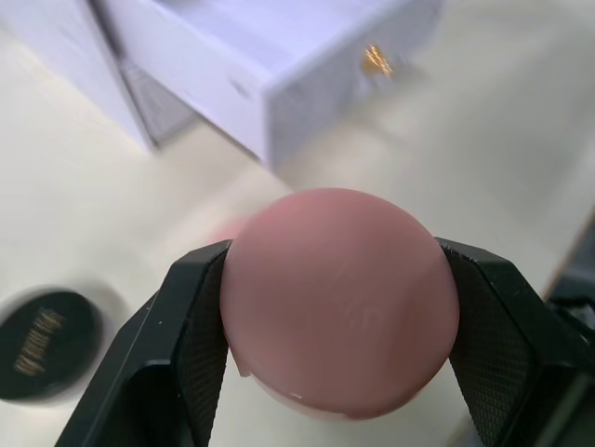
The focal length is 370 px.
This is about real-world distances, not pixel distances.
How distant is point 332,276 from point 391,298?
1.3cm

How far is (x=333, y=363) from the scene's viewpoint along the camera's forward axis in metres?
0.069

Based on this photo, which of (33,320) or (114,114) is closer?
(33,320)

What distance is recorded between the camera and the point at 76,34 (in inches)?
7.81

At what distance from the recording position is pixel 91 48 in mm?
198

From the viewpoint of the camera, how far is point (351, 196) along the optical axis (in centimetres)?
8.9

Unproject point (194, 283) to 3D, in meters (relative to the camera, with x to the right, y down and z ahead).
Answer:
(-0.019, 0.012, 0.069)

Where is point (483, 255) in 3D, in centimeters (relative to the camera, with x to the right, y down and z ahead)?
(4.0, 0.7, 7.7)

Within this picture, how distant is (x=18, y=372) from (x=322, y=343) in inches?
6.52

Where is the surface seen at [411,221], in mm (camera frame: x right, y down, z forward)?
(27, 0, 87)

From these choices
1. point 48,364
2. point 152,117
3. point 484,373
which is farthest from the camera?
point 152,117

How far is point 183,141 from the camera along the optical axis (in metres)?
0.271

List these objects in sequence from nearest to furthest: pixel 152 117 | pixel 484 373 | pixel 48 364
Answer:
pixel 484 373, pixel 48 364, pixel 152 117

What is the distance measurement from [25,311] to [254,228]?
159mm

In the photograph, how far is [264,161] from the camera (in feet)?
0.581

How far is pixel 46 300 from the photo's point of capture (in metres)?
0.180

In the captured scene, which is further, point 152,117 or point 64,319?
point 152,117

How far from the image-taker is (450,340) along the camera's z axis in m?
0.073

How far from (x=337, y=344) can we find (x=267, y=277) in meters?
0.020

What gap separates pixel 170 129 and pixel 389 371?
233mm

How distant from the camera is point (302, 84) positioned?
6.19 inches

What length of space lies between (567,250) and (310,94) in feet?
0.637

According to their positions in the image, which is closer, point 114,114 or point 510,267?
point 510,267
